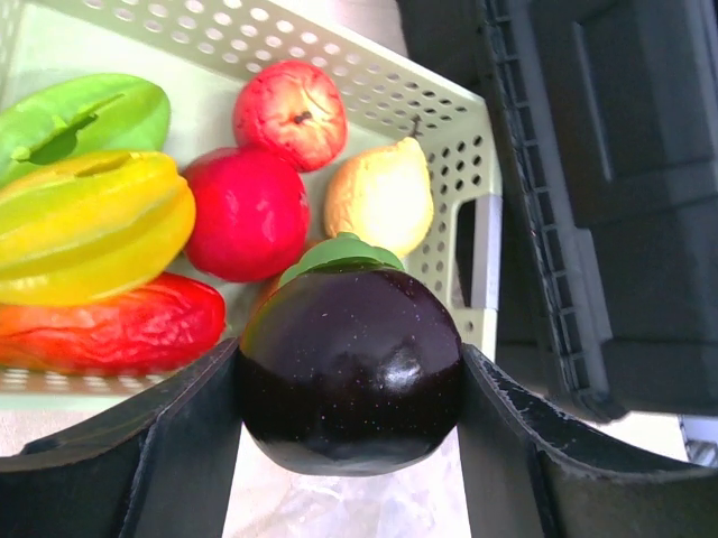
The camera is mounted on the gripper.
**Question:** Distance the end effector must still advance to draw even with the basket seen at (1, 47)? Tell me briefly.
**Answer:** Approximately 14.5 centimetres.

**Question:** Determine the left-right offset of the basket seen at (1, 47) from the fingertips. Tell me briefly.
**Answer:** It comes to 16.7 centimetres left.

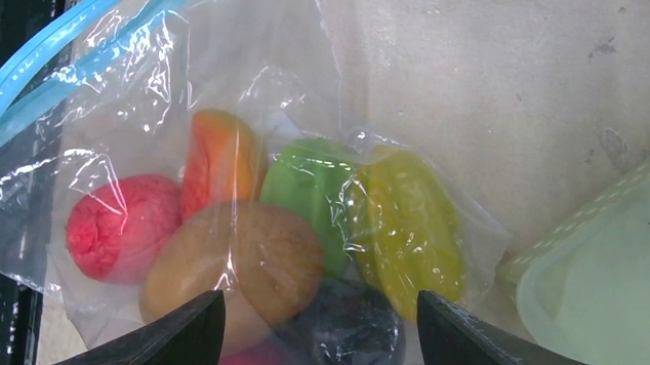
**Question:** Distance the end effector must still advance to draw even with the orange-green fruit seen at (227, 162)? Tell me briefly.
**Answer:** Approximately 11.1 centimetres.

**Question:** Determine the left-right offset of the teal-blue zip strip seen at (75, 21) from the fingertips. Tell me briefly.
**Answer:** It comes to 11.3 centimetres left.

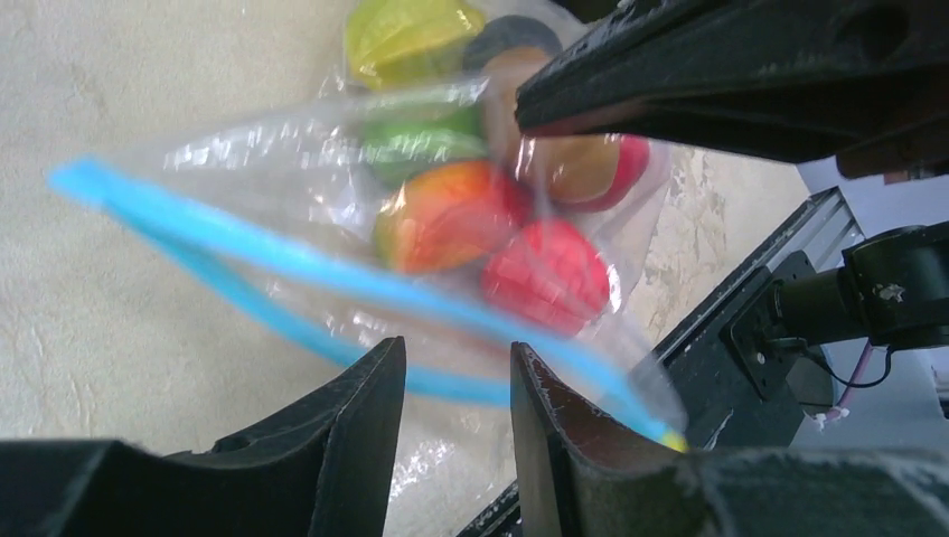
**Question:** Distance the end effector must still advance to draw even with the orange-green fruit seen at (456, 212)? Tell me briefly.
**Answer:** Approximately 9.6 centimetres.

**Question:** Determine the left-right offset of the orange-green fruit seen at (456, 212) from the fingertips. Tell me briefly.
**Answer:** It comes to 0.5 centimetres left.

